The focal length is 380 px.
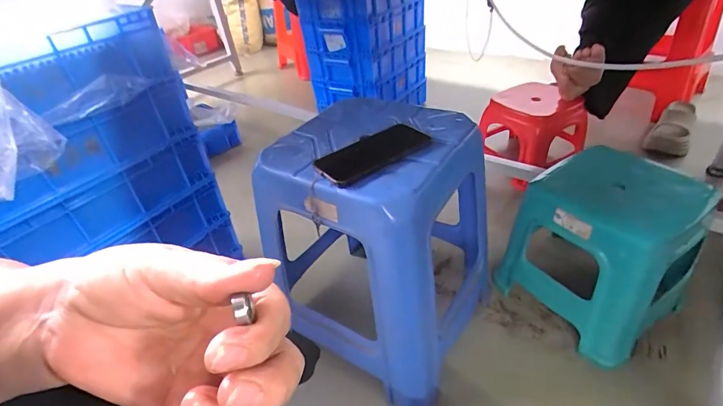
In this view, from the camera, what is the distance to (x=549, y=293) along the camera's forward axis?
71.4cm

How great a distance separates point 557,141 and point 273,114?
1.03 m

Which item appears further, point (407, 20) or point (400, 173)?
point (407, 20)

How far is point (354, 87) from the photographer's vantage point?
1.45 meters

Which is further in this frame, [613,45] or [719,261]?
[613,45]

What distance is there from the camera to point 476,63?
157.2 centimetres

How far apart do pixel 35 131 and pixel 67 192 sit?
15.2 centimetres

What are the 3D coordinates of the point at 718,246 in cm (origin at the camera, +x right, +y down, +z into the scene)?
(64.0, 7.9, 68.9)

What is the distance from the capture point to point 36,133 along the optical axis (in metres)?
0.48

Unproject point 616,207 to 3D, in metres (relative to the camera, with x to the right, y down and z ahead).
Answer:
(0.402, 0.007, 0.606)

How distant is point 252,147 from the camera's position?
1.64m

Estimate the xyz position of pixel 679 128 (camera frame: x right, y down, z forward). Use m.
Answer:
(0.874, -0.204, 1.055)

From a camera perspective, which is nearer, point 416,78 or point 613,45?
point 613,45

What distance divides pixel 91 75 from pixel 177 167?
21.4 centimetres

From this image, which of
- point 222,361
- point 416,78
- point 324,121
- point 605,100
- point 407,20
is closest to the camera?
point 222,361

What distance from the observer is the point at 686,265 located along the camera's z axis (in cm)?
65.1

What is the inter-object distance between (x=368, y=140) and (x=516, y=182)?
0.60m

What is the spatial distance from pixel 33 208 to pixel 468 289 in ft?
2.26

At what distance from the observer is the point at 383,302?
0.57 m

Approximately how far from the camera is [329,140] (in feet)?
2.03

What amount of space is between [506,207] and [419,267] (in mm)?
651

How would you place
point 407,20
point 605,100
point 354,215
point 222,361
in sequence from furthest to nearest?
point 407,20, point 605,100, point 354,215, point 222,361

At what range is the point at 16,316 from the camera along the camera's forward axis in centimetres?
19.9
